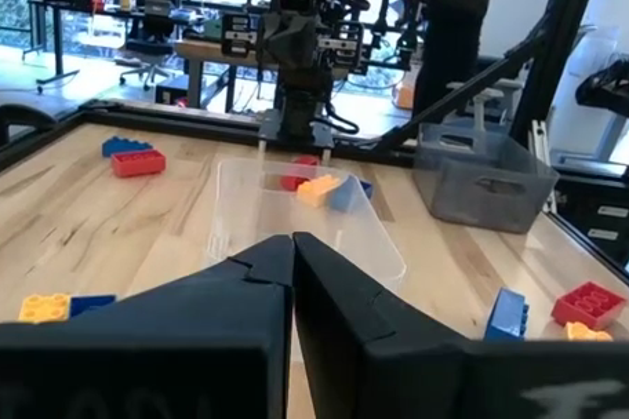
Query: Seen from behind a backlit sign showing this photo, does the yellow block at pixel (43, 308) appear to the left or right of the blue block at pixel (506, 327)?
1: left 2: right
Result: 2
Query: If you're looking at the yellow block at pixel (43, 308) in the image and want to look at the red block at pixel (592, 306) next, which way do you shift your gaze, left or right?
1: left 2: right
Result: 2
Query: Which side of the frame should the arm head for if it wants to touch the blue block at pixel (506, 327): left or right?
1: left 2: right
Result: 2
